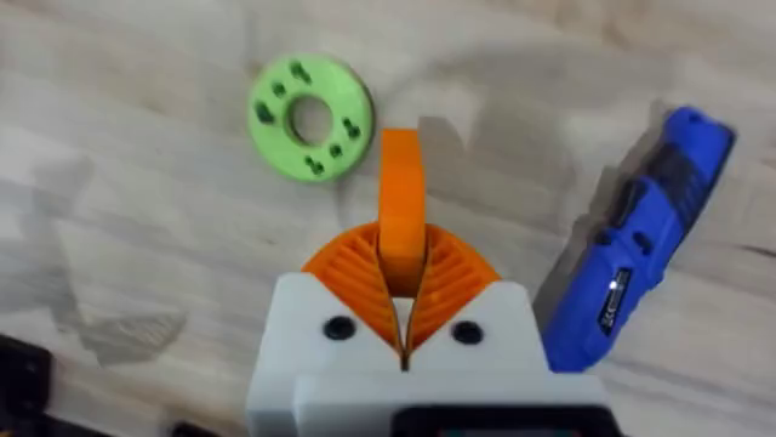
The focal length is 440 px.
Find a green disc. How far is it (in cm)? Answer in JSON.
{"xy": [300, 77], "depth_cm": 31.4}
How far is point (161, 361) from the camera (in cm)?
40.6
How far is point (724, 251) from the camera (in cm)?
33.3
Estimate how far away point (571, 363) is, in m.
0.32
